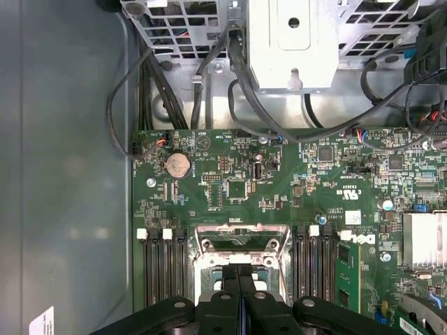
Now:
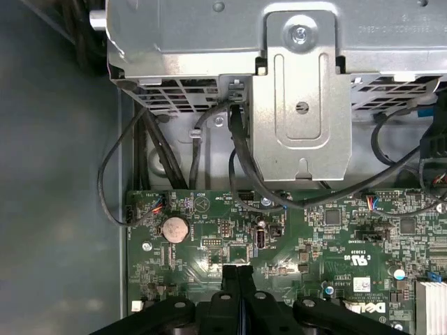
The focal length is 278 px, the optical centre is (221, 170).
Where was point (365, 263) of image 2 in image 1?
[356, 197]
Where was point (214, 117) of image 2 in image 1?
[214, 63]
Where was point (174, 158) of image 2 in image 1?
[177, 102]
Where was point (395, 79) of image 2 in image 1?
[378, 1]
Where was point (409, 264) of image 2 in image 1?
[397, 198]
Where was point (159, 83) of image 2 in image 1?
[165, 5]
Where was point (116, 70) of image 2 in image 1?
out of view
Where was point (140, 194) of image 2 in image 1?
[144, 134]
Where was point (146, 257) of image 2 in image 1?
[150, 193]
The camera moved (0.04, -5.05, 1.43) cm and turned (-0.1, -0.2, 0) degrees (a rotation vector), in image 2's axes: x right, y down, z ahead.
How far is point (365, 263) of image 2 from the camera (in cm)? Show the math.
Match in image 1: (356, 197)
Lens distortion: small
Without the rotation = (356, 197) rotated by (0.1, 0.2, 0) degrees = (357, 197)
Disparity in y = 197 − 263 = -66 px
Pixels from centre = 197 − 170 = 27 px
Depth = (focal length × move down − pixels from centre × move ahead) ÷ disparity = (278 × (-5.05) − 27 × 1.43) ÷ (-66) = (-1403.9 − 38.61) ÷ (-66) = -1442.51 ÷ (-66) = 21.9 cm
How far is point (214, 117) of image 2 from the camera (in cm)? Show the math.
Match in image 1: (214, 63)
Lens distortion: small
Without the rotation = (214, 63) rotated by (0.1, 0.2, 0) degrees = (215, 62)
Disparity in y = 62 − 117 = -55 px
Pixels from centre = 62 − 170 = -108 px
Depth = (focal length × move down − pixels from centre × move ahead) ÷ disparity = (278 × (-5.05) − (-108) × 1.43) ÷ (-55) = (-1403.9 − (-154.44)) ÷ (-55) = -1249.46 ÷ (-55) = 22.7 cm
